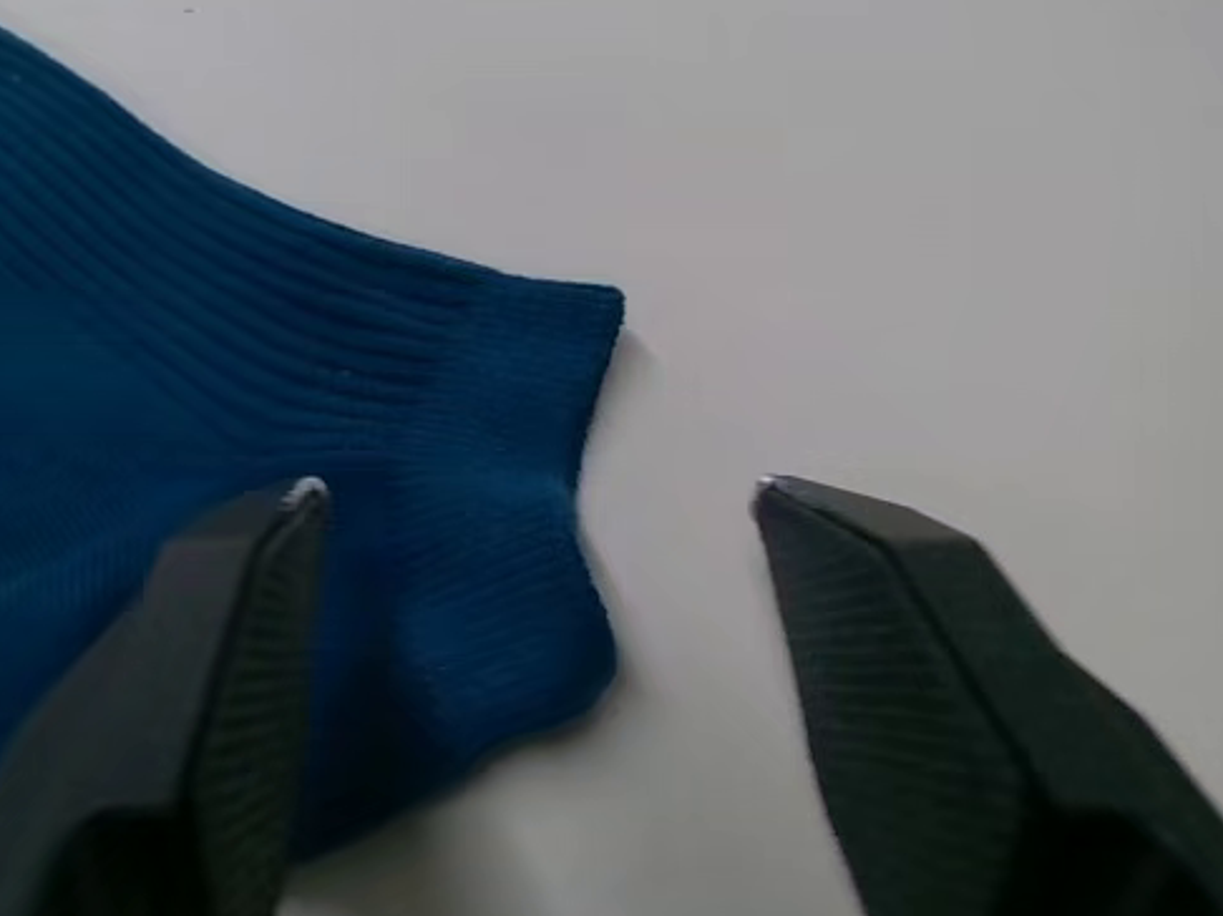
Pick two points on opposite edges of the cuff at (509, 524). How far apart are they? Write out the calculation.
Real size ≈ 2.3 cm
Edges: (396, 522), (577, 526)
Size in the image = √((577 - 396)² + (526 - 522)²) = 181 px
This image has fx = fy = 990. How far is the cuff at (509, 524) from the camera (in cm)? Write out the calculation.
Distance = focal length · real size / size in the image = 990 · 2.3 / 181 = 12.6 cm
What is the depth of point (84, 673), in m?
0.066
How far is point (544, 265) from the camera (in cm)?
14.1
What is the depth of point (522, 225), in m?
0.147
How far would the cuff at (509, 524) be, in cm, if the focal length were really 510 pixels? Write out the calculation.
Distance = focal length · real size / size in the image = 510 · 2.3 / 181 = 6.5 cm
